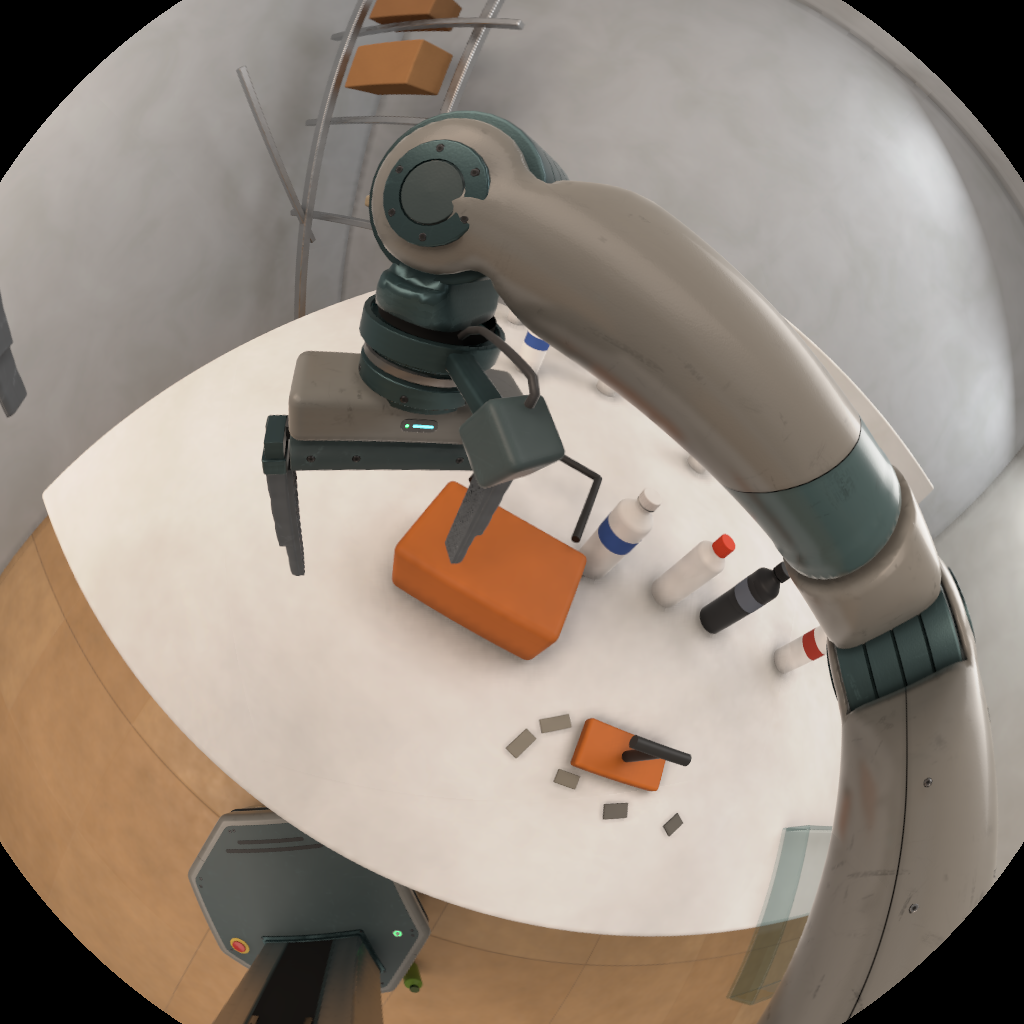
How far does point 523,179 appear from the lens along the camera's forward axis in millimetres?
80

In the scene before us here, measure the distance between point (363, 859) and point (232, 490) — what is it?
49.7 cm

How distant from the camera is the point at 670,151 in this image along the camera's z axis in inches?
37.21

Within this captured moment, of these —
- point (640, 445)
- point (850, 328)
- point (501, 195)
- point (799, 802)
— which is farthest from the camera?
point (850, 328)

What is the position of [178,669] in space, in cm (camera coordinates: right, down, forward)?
(-37.8, 17.8, 26.6)

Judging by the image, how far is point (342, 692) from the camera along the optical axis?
33.5 centimetres

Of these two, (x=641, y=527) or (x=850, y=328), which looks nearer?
(x=641, y=527)

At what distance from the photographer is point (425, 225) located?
3.70 inches

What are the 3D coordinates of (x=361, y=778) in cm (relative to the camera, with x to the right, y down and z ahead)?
(-15.4, 27.3, 28.5)

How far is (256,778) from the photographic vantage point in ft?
0.786

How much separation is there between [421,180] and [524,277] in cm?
5.1

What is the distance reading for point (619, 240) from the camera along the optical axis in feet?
0.280

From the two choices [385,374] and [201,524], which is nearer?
[385,374]

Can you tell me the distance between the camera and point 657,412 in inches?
4.89

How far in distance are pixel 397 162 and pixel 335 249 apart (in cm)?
253.6

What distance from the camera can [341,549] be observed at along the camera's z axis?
43.7 cm

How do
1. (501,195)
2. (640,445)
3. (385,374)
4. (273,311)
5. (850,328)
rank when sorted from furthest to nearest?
1. (273,311)
2. (850,328)
3. (640,445)
4. (385,374)
5. (501,195)

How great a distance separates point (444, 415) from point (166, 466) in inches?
22.05

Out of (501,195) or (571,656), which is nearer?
(501,195)

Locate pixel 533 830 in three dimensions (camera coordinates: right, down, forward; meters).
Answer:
(0.024, 0.351, 0.297)

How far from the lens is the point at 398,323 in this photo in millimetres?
132

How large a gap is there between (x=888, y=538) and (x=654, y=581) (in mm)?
480

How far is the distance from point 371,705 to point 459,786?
129 mm
